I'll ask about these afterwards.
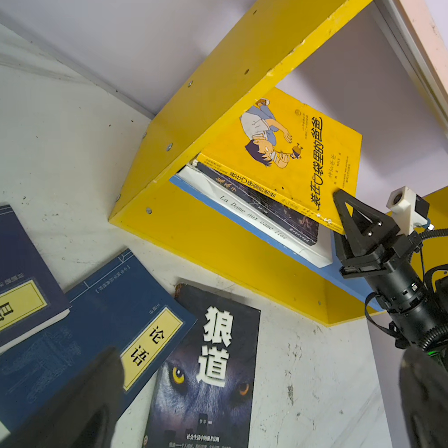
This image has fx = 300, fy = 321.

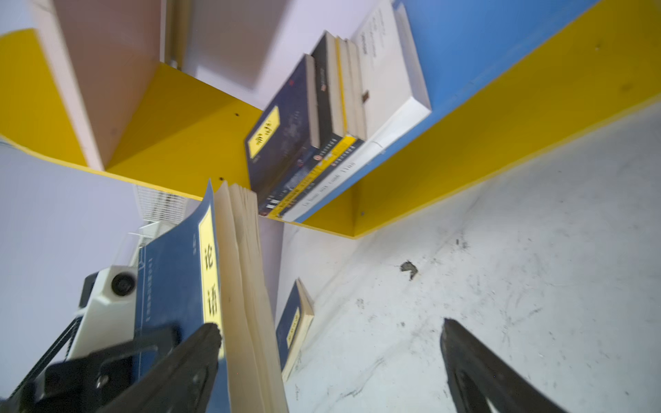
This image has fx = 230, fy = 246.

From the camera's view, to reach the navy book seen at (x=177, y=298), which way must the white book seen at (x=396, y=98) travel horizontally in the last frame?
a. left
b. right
a. left
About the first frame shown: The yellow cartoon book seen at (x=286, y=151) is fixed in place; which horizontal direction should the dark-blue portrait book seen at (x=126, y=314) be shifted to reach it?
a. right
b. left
a. right
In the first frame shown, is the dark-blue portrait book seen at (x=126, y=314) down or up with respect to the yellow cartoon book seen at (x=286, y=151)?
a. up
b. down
b. down
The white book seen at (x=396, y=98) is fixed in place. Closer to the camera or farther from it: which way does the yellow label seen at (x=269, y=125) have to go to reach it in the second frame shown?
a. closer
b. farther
a. closer
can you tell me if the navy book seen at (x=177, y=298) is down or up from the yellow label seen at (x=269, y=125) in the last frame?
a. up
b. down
b. down
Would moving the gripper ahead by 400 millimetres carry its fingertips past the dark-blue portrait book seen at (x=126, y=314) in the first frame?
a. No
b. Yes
b. Yes
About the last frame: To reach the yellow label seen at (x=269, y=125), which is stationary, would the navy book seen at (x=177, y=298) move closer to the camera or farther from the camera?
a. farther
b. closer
a. farther
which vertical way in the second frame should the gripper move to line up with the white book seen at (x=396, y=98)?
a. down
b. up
b. up
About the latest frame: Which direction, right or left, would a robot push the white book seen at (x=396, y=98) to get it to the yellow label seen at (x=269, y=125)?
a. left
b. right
a. left
